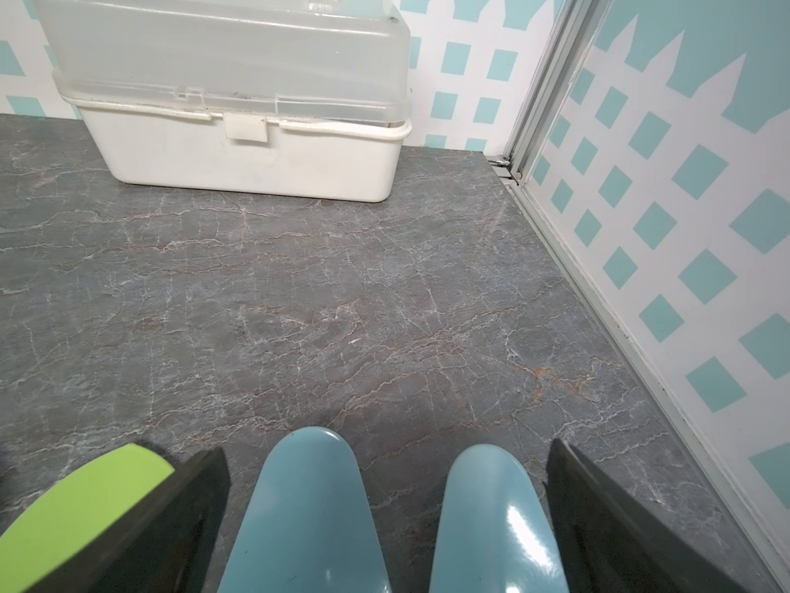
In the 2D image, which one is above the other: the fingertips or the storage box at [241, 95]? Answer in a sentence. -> The storage box at [241, 95] appears above the fingertips in the 2D image.
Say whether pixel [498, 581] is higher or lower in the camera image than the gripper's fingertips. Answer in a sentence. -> Pixel [498, 581] is lower in the camera image.
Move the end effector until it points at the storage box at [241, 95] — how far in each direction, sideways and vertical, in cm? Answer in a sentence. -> Slide 10.8 centimeters to the left and 9.7 centimeters up.
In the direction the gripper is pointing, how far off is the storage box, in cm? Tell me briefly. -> About 22.3 centimeters, forward only.
